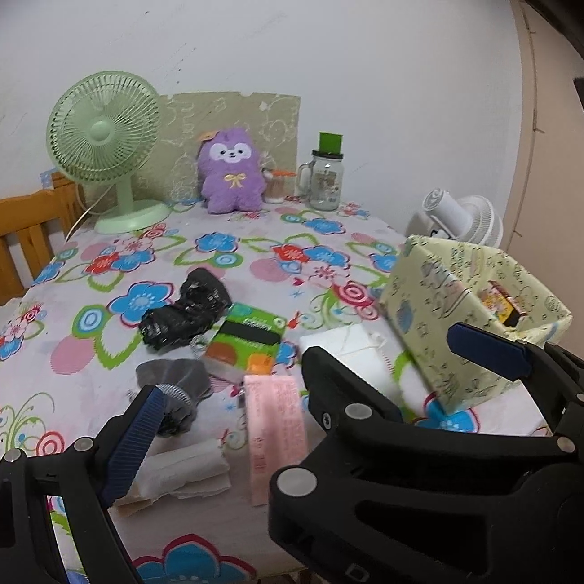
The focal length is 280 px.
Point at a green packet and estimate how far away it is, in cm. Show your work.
Pixel: (245, 345)
Opposite edges: (215, 334), (275, 356)
Size in the image = sqrt((275 - 215)^2 + (356 - 334)^2) = 64 px
Actual size ≈ 5.3 cm
Distance = focal length * actual size / size in the image = 280 * 5.3 / 64 = 23.2 cm
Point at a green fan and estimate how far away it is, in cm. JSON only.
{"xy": [103, 126], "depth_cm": 32.4}
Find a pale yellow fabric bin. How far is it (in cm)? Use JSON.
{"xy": [437, 278], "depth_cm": 20.5}
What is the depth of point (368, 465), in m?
0.055
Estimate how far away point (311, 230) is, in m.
0.507
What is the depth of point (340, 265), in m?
0.397
